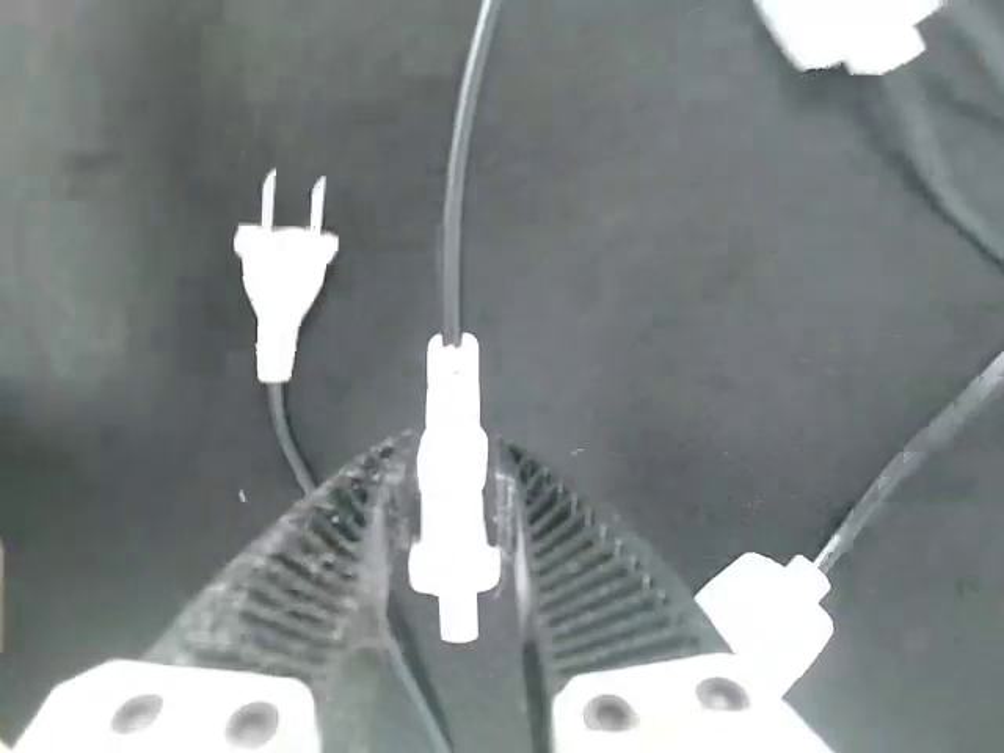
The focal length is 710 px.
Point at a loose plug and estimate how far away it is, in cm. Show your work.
Location: (283, 278)
Edge pixels: (240, 260), (321, 290)
Apparent size = sqrt((321 - 240)^2 + (290 - 260)^2) = 86 px
Physical size: about 2.2 cm
Depth = focal length * physical size / apparent size = 710 * 2.2 / 86 = 18.2 cm
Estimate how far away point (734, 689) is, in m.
0.078
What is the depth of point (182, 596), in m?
0.207
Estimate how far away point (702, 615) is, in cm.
8.8
